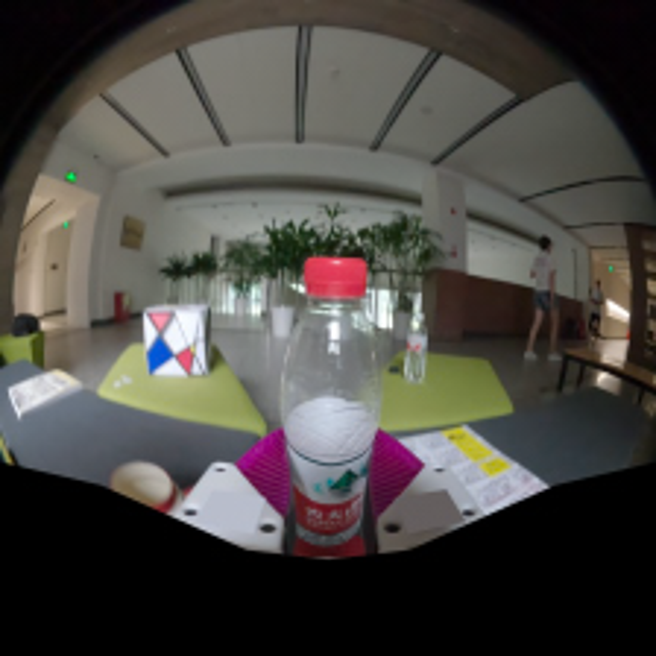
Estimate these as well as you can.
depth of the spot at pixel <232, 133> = 283.3 cm.
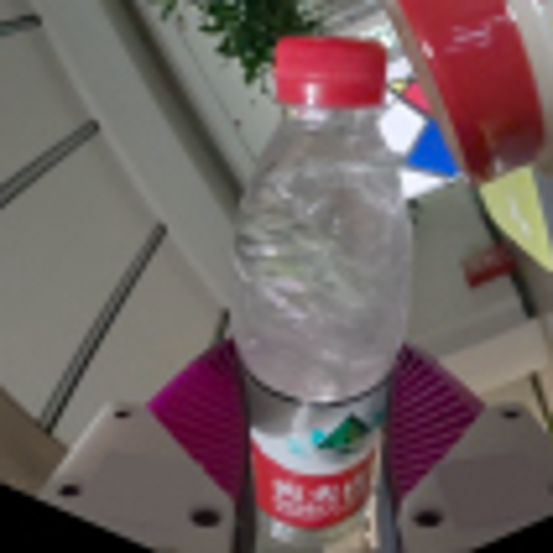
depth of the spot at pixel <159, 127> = 485.4 cm.
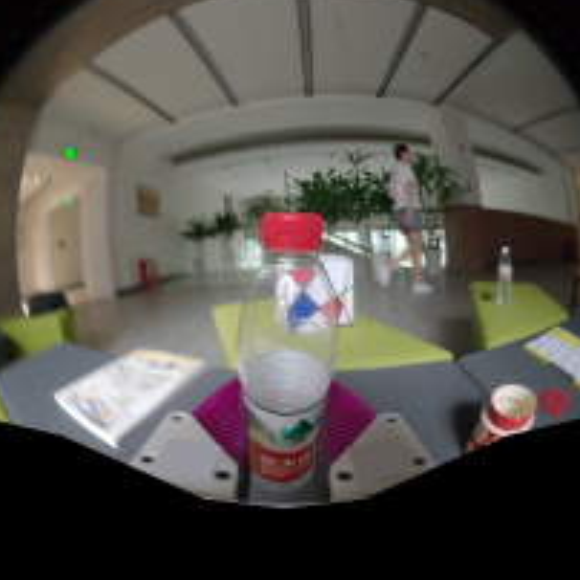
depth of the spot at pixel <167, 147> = 437.2 cm.
